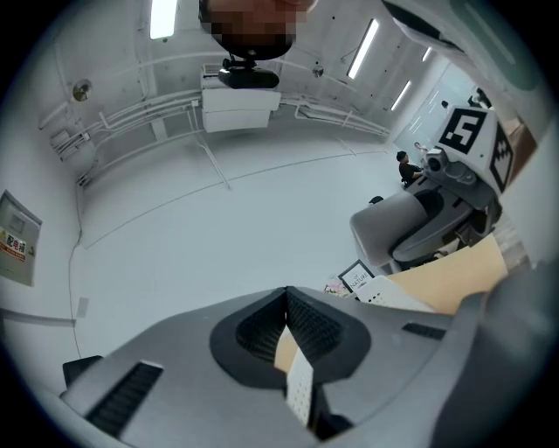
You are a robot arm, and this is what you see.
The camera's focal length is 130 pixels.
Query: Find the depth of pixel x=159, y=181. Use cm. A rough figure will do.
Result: 104 centimeters from the camera.
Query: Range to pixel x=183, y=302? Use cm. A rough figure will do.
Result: Roughly 66 centimeters from the viewpoint.
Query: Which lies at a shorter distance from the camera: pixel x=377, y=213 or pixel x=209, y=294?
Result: It's pixel x=377, y=213.
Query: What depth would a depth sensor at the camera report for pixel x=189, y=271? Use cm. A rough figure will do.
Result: I'd estimate 77 centimeters.
